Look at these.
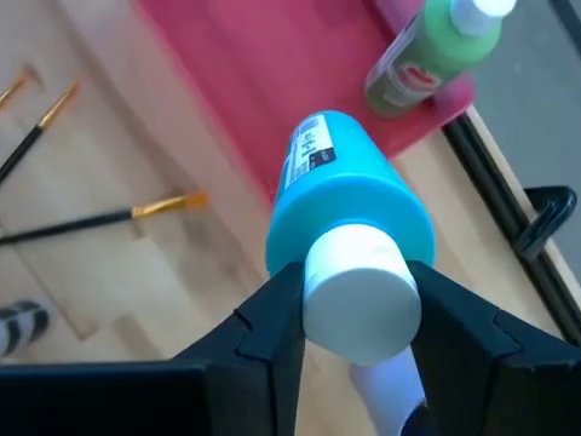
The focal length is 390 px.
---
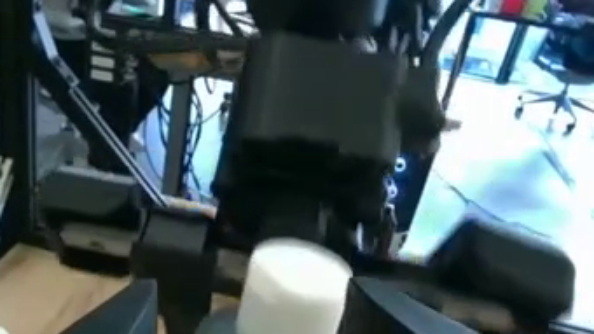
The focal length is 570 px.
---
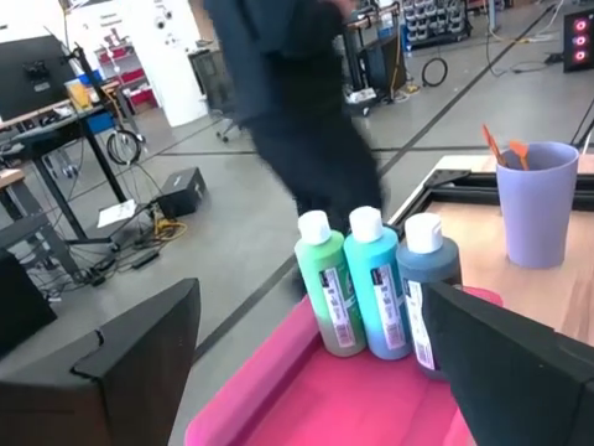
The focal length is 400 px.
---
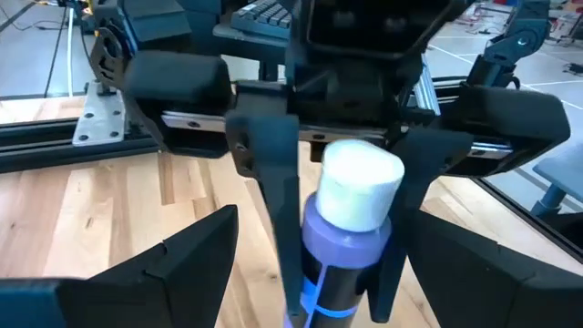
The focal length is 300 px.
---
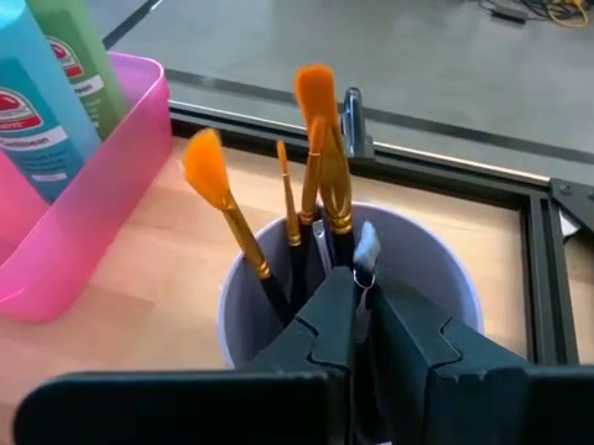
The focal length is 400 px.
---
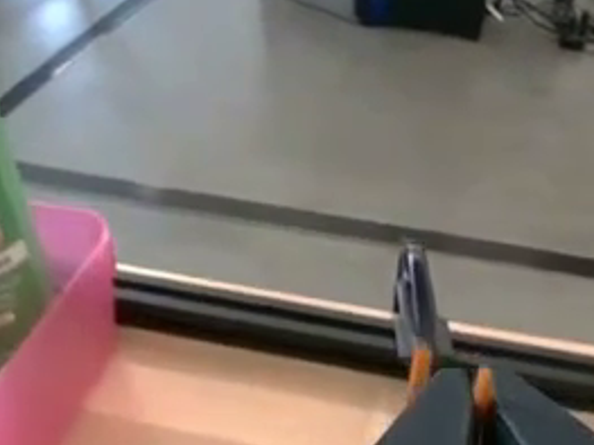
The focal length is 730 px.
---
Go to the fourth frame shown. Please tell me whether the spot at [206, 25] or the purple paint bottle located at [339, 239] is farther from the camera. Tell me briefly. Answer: The spot at [206, 25] is more distant.
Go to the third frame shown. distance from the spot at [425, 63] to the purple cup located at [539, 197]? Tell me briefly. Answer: It's about 490.8 cm.
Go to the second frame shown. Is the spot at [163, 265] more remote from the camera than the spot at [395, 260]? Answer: No.
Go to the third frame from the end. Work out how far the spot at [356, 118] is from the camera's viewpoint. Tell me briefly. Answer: The spot at [356, 118] sits about 13.9 cm away.
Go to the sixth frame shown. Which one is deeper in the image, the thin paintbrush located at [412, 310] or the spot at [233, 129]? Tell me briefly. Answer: That's the spot at [233, 129].
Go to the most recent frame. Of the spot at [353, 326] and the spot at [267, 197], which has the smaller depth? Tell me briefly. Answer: That would be the spot at [353, 326].
